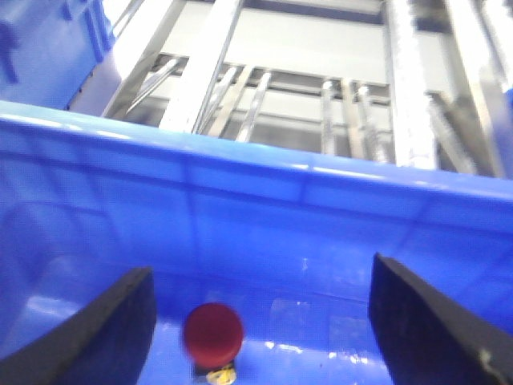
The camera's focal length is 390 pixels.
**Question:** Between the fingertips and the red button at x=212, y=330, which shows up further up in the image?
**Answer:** the fingertips

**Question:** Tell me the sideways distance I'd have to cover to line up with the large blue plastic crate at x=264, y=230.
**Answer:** 0.005 m to the right

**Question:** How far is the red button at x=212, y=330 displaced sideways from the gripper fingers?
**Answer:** 0.028 m to the left

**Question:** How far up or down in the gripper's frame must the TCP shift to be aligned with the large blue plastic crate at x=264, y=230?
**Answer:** 0.048 m down

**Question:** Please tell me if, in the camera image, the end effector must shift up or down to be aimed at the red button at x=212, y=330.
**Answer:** down

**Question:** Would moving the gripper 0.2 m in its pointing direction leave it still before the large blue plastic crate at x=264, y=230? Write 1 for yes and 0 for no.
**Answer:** 0

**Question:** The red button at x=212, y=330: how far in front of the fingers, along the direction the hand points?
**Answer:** 0.097 m

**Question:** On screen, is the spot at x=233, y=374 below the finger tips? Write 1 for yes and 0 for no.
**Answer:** 1

